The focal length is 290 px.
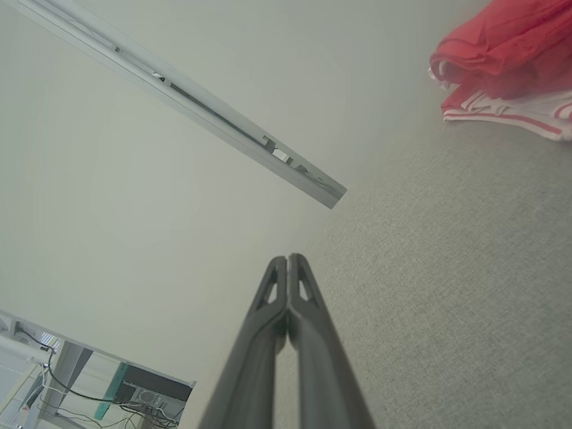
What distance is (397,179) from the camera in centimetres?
34.7

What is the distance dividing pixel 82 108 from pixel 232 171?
38.1cm

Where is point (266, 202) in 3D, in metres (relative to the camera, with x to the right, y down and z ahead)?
(-0.057, -0.031, 0.825)

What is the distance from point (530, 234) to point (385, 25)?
2.042 ft

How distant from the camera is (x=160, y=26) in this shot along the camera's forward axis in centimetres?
64.5

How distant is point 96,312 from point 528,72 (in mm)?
1246

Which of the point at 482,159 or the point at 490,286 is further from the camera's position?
the point at 482,159

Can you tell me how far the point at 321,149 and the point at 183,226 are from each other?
1.465ft

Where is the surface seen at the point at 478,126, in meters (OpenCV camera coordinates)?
(0.176, -0.080, 0.272)

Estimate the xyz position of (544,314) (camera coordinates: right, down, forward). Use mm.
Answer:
(137, 52, 148)

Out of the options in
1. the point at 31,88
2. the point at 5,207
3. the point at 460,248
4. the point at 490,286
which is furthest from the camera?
the point at 5,207

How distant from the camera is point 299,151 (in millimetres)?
767

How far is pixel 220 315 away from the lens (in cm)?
101.4

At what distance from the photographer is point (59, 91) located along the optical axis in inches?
27.36

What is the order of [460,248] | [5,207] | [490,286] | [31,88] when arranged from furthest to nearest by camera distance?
[5,207] > [31,88] > [460,248] > [490,286]

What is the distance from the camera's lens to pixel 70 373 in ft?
4.085

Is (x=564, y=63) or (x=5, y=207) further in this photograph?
(x=5, y=207)

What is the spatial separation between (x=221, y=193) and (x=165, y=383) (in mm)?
1488

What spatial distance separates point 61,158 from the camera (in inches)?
30.12

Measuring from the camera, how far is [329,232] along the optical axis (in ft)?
1.427

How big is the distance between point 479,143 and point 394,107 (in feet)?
1.662

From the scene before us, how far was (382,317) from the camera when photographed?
0.786 feet

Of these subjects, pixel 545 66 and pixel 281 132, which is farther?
pixel 281 132
